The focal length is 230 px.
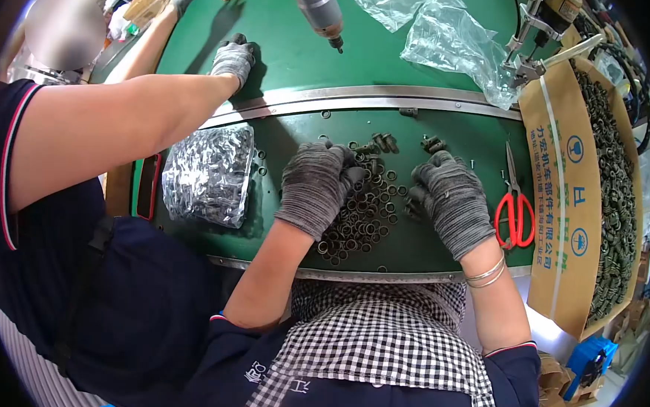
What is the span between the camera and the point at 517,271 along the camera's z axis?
26.7cm

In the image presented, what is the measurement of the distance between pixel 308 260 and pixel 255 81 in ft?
1.103

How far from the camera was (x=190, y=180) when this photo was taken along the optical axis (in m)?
0.324

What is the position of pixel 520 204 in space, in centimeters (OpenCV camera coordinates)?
(31.5, 0.1, 26.8)

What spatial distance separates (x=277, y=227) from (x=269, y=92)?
10.73 inches

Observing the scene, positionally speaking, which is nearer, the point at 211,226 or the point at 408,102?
the point at 408,102

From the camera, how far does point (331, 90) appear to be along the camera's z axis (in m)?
0.341

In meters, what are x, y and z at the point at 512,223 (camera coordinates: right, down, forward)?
(0.290, 0.031, 0.266)

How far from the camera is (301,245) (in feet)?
0.831

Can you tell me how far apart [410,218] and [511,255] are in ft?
0.631

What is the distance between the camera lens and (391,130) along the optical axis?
0.327m

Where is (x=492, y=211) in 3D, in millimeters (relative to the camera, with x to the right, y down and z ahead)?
(259, 13, 286)

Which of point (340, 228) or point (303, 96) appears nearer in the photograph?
point (340, 228)

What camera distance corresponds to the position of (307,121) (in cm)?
35.6

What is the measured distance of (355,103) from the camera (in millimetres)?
333

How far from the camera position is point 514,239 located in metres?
0.263

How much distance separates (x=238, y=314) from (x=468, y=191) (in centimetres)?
32.0

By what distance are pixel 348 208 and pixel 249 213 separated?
0.167 metres

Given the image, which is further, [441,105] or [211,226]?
[211,226]

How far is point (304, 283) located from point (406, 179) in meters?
0.289

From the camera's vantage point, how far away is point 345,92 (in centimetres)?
33.5
